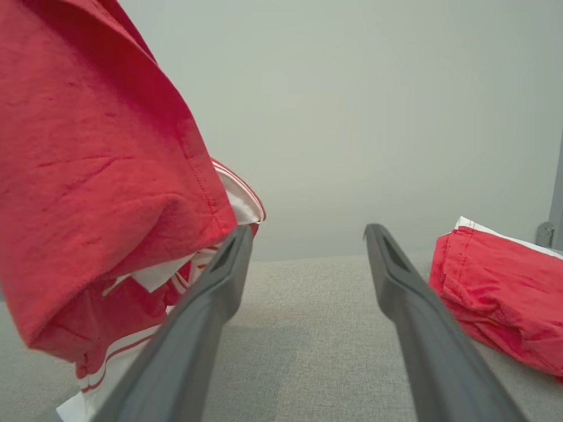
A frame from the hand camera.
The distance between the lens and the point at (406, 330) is 2.8 inches.
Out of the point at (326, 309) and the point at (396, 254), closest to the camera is the point at (396, 254).
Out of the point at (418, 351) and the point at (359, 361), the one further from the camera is the point at (359, 361).
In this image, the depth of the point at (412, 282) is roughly 3.1 inches.
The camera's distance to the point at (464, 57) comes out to 21.4 inches.
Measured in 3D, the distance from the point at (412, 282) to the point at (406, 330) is 0.5 inches.
